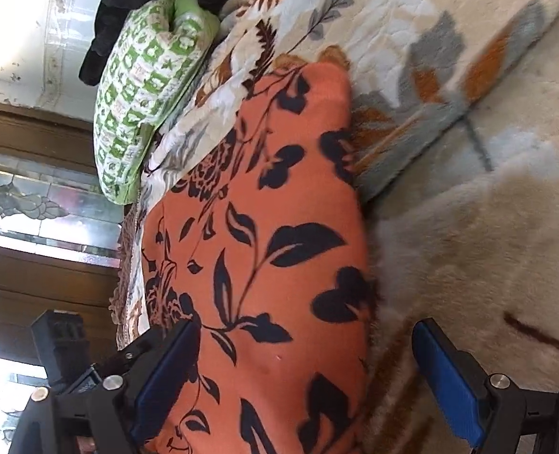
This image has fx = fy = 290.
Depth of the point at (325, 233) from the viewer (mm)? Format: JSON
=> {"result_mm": 111}
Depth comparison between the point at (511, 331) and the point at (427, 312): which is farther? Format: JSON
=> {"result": "point at (427, 312)"}
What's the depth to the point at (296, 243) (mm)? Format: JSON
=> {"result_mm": 115}
